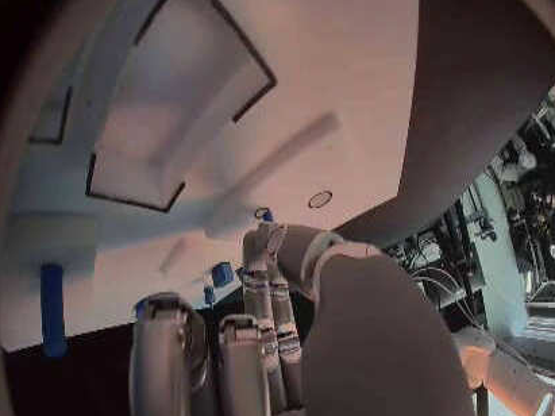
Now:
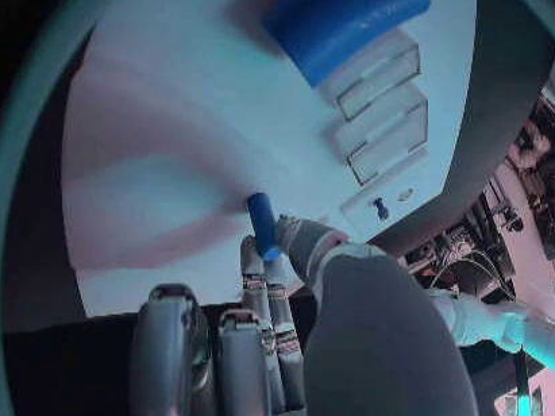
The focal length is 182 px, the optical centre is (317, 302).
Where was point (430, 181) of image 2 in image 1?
[369, 179]
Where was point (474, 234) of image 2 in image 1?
[443, 240]
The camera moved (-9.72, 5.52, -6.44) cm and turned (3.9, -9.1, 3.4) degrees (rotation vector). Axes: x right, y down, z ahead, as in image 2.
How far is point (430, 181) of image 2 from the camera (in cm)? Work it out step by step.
Match in image 1: (369, 179)
Lens distortion: too large to triangulate
Depth by eye ≈ 21.4 cm
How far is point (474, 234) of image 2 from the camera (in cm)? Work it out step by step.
Match in image 1: (443, 240)
Lens distortion: too large to triangulate
Depth by eye ≈ 56.3 cm
